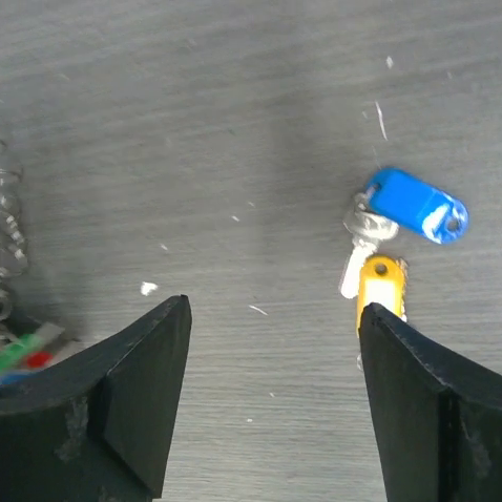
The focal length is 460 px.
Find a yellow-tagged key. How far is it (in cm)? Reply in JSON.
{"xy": [381, 275], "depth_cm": 21.7}
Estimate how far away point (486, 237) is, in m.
0.208
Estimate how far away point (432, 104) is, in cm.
19.8
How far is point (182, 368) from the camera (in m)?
0.144
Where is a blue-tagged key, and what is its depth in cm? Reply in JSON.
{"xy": [410, 202], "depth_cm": 20.4}
